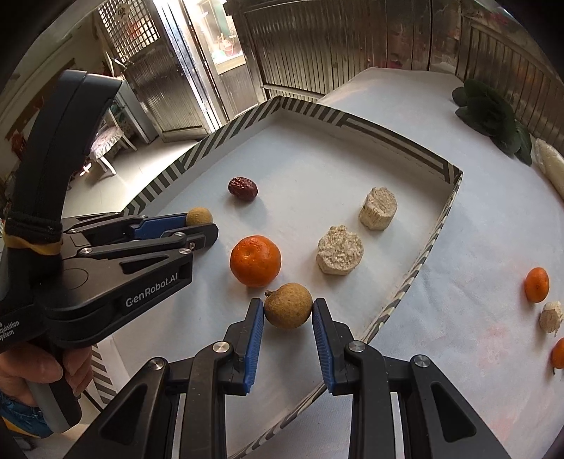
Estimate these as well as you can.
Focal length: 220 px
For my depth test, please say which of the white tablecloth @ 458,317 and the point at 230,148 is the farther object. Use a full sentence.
Between the white tablecloth @ 458,317 and the point at 230,148, the object deeper in the scene is the point at 230,148.
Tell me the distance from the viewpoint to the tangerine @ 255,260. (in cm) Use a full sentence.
The depth of the tangerine @ 255,260 is 13.1 cm.
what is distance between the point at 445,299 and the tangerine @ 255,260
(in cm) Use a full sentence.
The Euclidean distance from the point at 445,299 to the tangerine @ 255,260 measures 13.7 cm.
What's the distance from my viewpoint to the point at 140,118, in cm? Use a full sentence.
The distance from the camera to the point at 140,118 is 168.7 cm.
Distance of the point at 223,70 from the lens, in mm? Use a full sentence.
The distance between the lens and the point at 223,70 is 1269 mm.
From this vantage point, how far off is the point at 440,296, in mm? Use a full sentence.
The camera sees the point at 440,296 at a depth of 124 mm.
